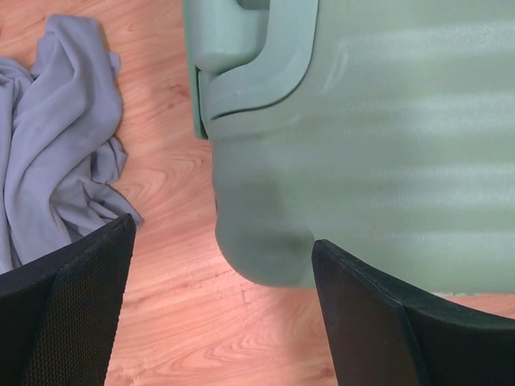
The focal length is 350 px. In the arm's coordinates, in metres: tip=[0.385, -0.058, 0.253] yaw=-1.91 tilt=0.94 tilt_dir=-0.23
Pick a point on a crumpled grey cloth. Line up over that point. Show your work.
Crumpled grey cloth: pixel (22, 161)
Going straight down, the gripper lands at: (228, 237)
Error right in the picture ≈ -0.232 m
Error up in the picture ≈ 0.061 m
Picture right, in the arm's axes = (cos(yaw), sin(yaw)) = (cos(-1.91), sin(-1.91)) = (-0.333, -0.943)
Picture up, in the arm's axes = (-sin(yaw), cos(yaw)) = (0.943, -0.333)
Move = error right * picture right + error up * picture up = -0.232 * (-0.333, -0.943) + 0.061 * (0.943, -0.333) = (0.135, 0.198) m
Goal = tip + move = (0.385, -0.058) + (0.135, 0.198) = (0.520, 0.140) m
Distance to move = sqrt(0.135^2 + 0.198^2) = 0.240 m
Lined up already (within 0.02 m)? 0.240 >= 0.02, so no
